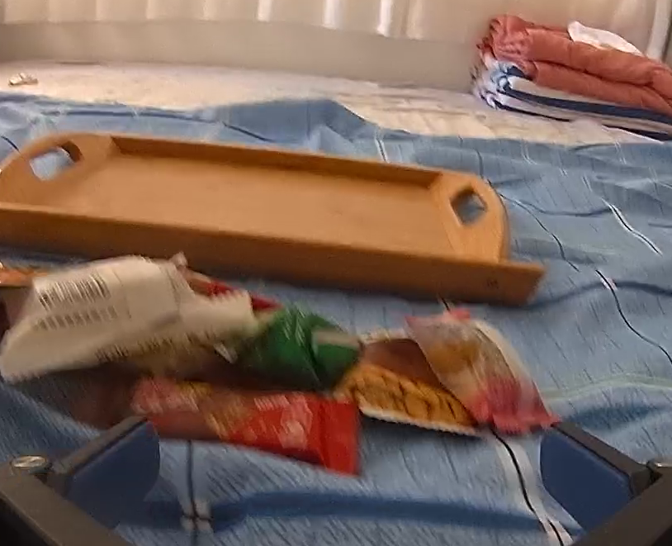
How far away does the white packet at x=109, y=310 sit from the point where this was shot? Give it in centimeters.
20.4
How far away does the red packet at x=274, y=422 sit from the point where this was shot? Give it in centimeters.
19.4
How far away does the spot at x=197, y=137 sit from the point where this was shot? Give it in centimeters.
66.8
How far away does the spot at x=509, y=272 sit from the point where this was shot? Give it in centimeters.
34.3
How far away does the green packet at x=299, y=348 sit from the point where this was shot? Give it in centimeters.
22.8
How far away does the spot at x=640, y=534 sit from the point where this was shot? Give it in centimeters.
6.5
In terms of distance to the camera, which is greater: the spot at x=562, y=287 or the spot at x=184, y=289?
spot at x=562, y=287
Estimate depth: the spot at x=230, y=530. Give it in centimeters.
16.6
